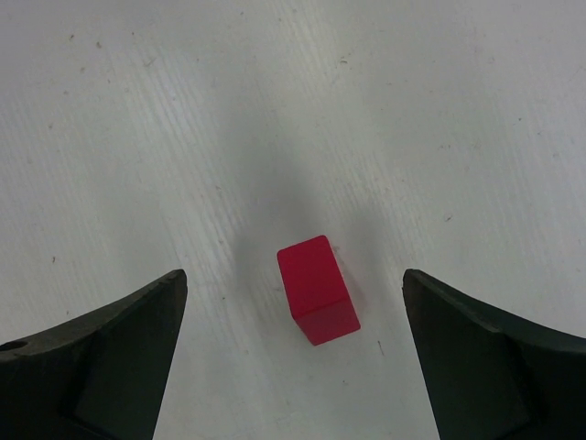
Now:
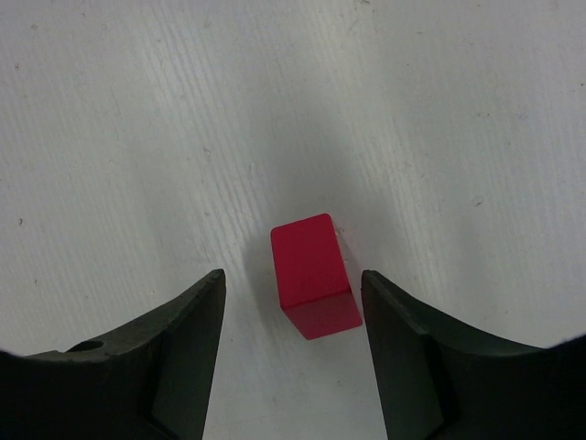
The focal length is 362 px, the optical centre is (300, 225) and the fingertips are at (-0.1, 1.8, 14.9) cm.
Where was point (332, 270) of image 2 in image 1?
[333, 282]
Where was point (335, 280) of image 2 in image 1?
[336, 290]
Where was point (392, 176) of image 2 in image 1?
[376, 200]
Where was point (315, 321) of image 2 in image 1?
[320, 327]
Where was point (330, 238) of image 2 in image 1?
[328, 255]
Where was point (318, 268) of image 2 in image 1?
[321, 281]
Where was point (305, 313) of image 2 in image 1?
[312, 321]
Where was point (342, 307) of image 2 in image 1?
[343, 313]
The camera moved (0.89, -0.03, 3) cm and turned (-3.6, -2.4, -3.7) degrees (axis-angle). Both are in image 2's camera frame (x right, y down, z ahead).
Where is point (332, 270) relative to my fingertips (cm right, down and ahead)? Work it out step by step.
Match in image 1: (333, 282)
Lens distortion: small
Without the rotation = (333, 282) rotated by (3.6, 2.4, 3.7) degrees = (345, 262)
Disparity in x = 345 - 332 = 13 px
Pixels from centre = 345 - 300 = 45 px
Depth = (focal length * move right - pixels from centre * move ahead) / disparity = (362 * 0.89 - 45 * 3) / 13 = (322.18 - 135) / 13 = 187.18 / 13 = 14.4 cm
Right of the camera = (x - centre x) * depth / focal length = (332 - 300) * 14.4 / 362 = 1.3 cm
Down from the camera = (y - centre y) * depth / focal length = (270 - 225) * 14.4 / 362 = 1.8 cm
Offset = (right, down, depth) - fingertips = (1.3, 1.8, 14.4) - (-0.1, 1.8, 14.9) = (1.4, 0.0, -0.5) cm
Between the fingers? yes
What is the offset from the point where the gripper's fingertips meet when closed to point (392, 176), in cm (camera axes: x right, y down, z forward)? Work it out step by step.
Match in image 1: (376, 200)
Lens distortion: small
Without the rotation = (376, 200) rotated by (3.6, 2.4, 3.7) degrees = (395, 182)
Disparity in y = 182 - 176 = 6 px, too small to triangulate
Depth ≈ 16.3 cm
Right of the camera = (x - centre x) * depth / focal length = (392 - 300) * 16.3 / 362 = 4.1 cm
Down from the camera = (y - centre y) * depth / focal length = (176 - 225) * 16.3 / 362 = -2.2 cm
Offset = (right, down, depth) - fingertips = (4.1, -2.2, 16.3) - (-0.1, 1.8, 14.9) = (4.2, -4.0, 1.4) cm
Between the fingers? no
